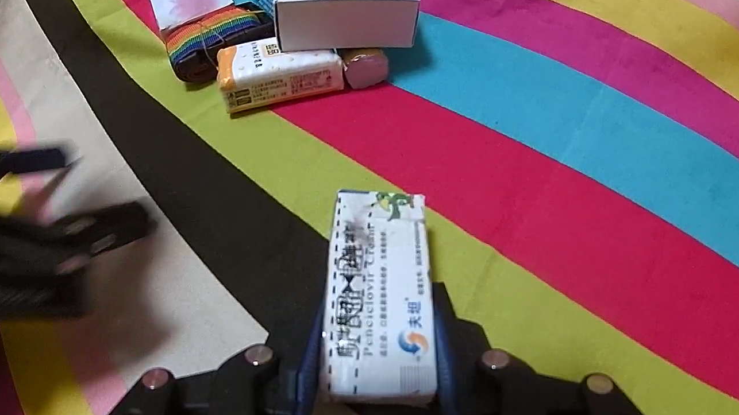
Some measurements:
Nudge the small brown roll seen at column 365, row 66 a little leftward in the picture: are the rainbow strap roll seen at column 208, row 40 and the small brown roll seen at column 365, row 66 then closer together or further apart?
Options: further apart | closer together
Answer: closer together
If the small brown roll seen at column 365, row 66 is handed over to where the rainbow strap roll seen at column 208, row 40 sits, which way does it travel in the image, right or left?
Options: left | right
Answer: left
